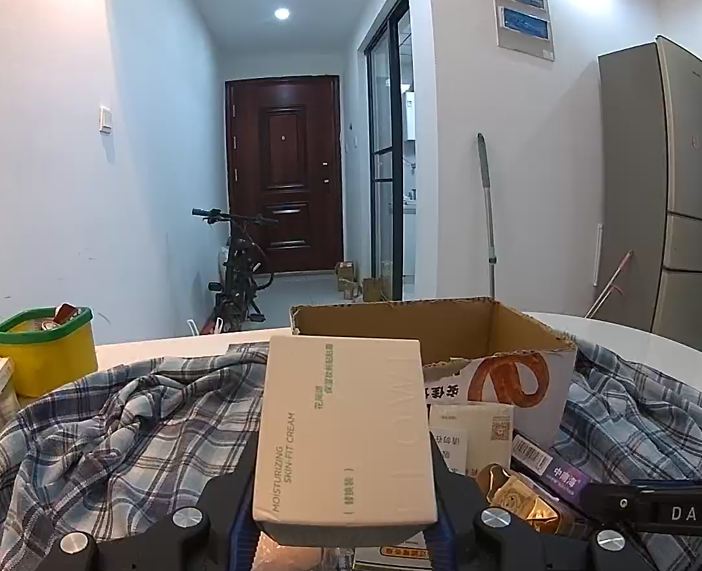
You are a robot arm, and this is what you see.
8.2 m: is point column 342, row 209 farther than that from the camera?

no

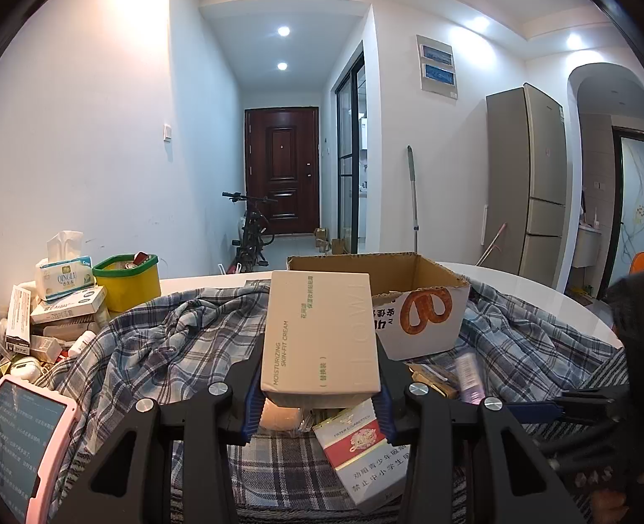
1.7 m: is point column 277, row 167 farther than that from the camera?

yes

